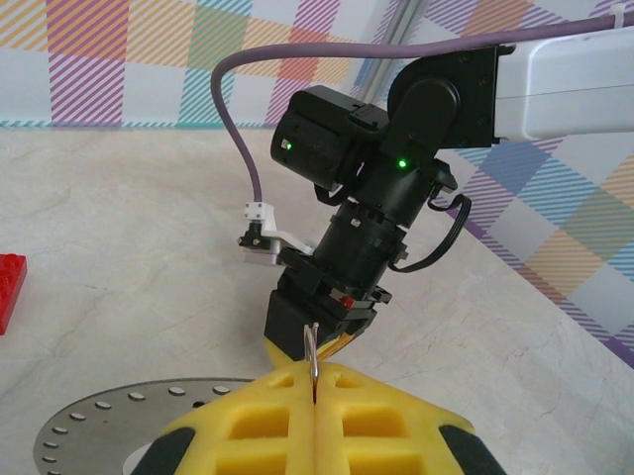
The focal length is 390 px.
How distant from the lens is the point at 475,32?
70.3cm

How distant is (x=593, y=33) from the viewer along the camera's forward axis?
204 mm

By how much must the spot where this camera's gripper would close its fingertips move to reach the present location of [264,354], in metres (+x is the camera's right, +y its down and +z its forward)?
(-0.043, 0.069, 0.257)

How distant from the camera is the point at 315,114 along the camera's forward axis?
0.28 m

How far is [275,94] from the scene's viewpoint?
717mm

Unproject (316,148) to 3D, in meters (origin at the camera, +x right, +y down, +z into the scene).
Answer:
(0.004, -0.066, 0.287)

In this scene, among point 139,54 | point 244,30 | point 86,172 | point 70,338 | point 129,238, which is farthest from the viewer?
point 244,30

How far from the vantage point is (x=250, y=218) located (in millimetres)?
338

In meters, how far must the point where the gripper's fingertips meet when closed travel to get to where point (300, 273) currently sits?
0.19

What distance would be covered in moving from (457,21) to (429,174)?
0.61 m

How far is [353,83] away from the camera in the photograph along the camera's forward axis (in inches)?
32.93

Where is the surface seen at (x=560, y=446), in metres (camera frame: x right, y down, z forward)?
(0.256, 0.214, 0.396)

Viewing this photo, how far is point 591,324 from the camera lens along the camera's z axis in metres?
0.65

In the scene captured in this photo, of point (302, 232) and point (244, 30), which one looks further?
point (244, 30)

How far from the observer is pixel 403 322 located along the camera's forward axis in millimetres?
451

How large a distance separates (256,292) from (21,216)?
0.765ft

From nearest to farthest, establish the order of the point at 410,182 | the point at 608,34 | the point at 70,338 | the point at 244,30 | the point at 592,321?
the point at 608,34 < the point at 410,182 < the point at 70,338 < the point at 244,30 < the point at 592,321

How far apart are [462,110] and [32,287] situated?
0.35m

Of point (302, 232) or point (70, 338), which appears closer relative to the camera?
point (70, 338)

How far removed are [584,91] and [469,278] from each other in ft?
1.33

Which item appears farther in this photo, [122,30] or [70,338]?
[122,30]

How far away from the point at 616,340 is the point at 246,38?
77.1 cm

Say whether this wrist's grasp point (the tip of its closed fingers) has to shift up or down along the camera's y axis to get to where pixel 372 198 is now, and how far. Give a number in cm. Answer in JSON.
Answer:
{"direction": "up", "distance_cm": 6.3}

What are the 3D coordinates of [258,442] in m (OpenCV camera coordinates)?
(-0.008, 0.032, 0.061)

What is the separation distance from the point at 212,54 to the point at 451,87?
469mm

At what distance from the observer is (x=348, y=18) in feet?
2.32

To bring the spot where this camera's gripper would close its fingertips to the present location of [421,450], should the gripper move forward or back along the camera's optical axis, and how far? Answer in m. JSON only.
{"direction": "back", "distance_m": 0.034}
